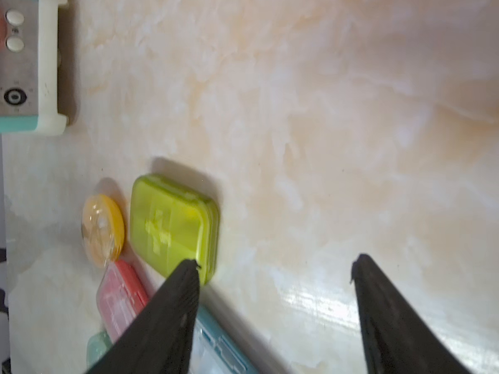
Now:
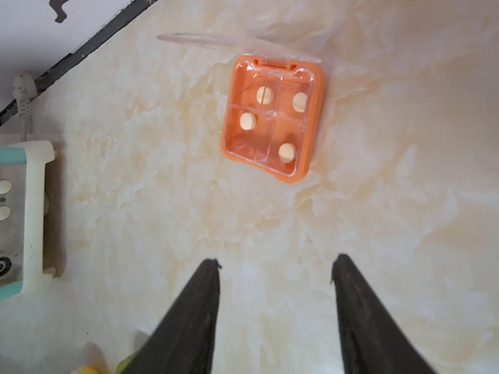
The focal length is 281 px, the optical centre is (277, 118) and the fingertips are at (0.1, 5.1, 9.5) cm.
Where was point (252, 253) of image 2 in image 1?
[285, 56]
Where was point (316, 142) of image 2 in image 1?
out of view
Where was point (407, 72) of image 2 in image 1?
out of view
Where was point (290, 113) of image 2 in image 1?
out of view
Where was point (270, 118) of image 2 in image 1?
out of view
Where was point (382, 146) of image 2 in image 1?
out of view
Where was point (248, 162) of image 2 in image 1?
out of view
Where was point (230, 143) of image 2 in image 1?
out of view
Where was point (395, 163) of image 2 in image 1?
out of view
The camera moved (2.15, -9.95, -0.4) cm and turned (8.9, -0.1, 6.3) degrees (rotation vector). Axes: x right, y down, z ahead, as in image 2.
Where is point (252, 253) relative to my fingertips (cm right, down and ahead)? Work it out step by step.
In image 1: (285, 56)
Lens distortion: small, but non-square pixels can throw off triangulation
Depth ≈ 20.2 cm
Right of the camera ≈ -1.8 cm
Down from the camera ≈ 9.1 cm
Offset = (right, down, depth) − fingertips = (-1.8, 9.1, 20.2) − (0.1, 5.1, 9.5) = (-1.9, 4.0, 10.7) cm
Between the fingers? no
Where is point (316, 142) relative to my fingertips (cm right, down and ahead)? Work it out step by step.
In image 1: out of view, so can't triangulate
Depth ≈ 17.9 cm
Right of the camera = (x − centre x) × depth / focal length = (316 − 277) × 17.9 / 281 = 2.5 cm
Down from the camera = (y − centre y) × depth / focal length = (142 − 118) × 17.9 / 281 = 1.5 cm
Offset = (right, down, depth) − fingertips = (2.5, 1.5, 17.9) − (0.1, 5.1, 9.5) = (2.4, -3.6, 8.4) cm
Between the fingers? no
